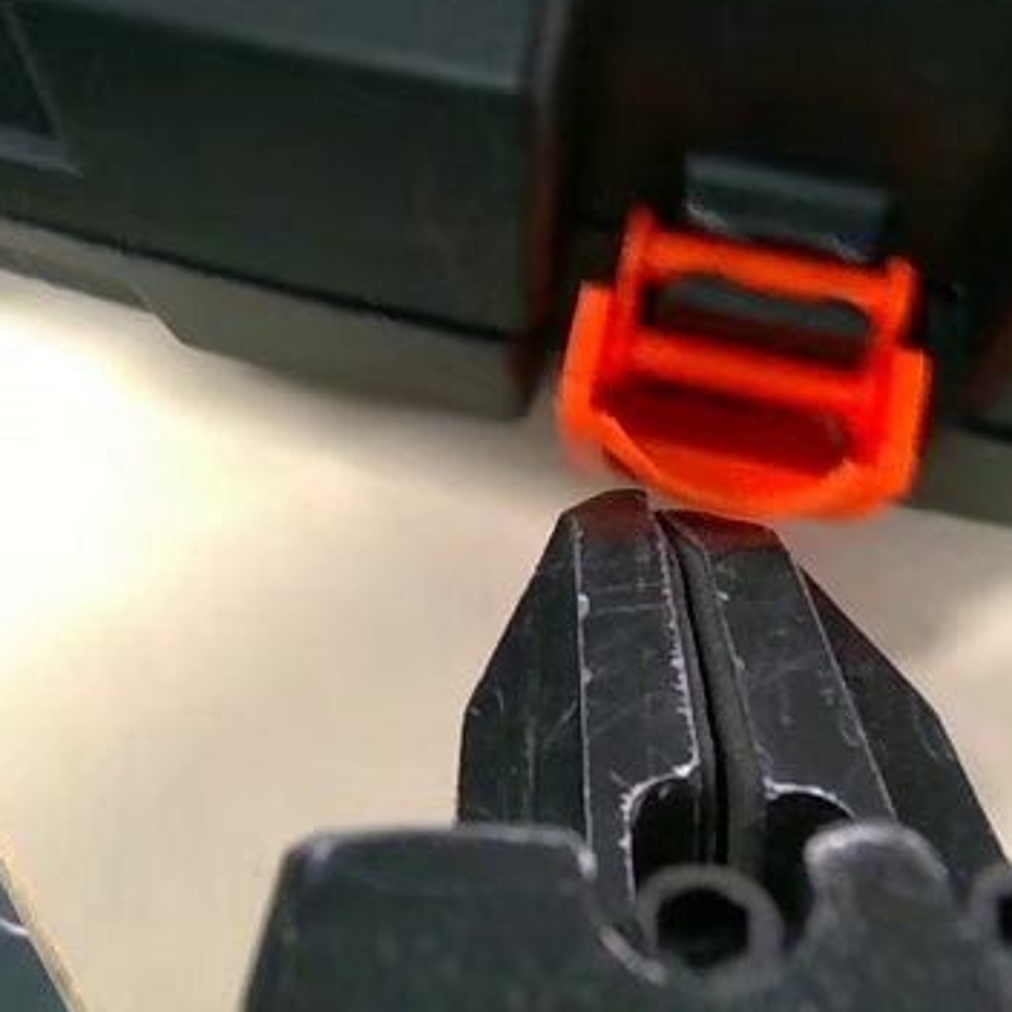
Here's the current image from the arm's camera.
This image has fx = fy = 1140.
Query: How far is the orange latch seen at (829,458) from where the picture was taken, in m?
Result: 0.09 metres
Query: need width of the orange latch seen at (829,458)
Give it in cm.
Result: 3 centimetres
